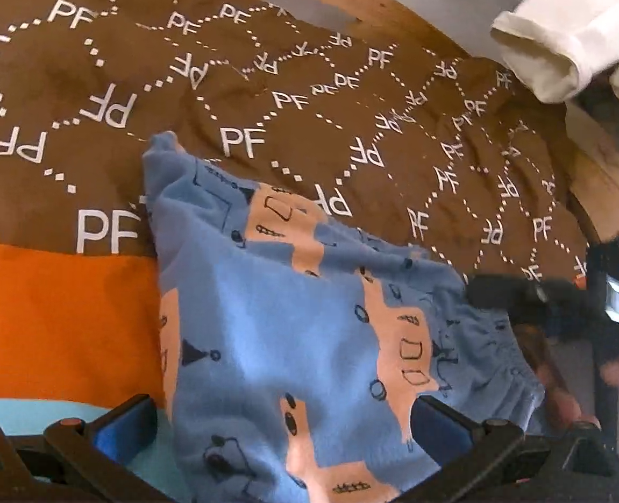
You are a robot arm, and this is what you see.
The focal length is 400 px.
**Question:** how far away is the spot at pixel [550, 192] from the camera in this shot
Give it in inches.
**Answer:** around 17in

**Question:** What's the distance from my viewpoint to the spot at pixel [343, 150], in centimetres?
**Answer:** around 30cm

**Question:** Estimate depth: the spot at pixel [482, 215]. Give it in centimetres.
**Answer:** around 37cm

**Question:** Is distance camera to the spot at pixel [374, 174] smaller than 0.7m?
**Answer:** yep

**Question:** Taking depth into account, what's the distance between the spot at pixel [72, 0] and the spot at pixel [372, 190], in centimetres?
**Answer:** around 26cm

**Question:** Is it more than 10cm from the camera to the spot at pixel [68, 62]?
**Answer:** yep

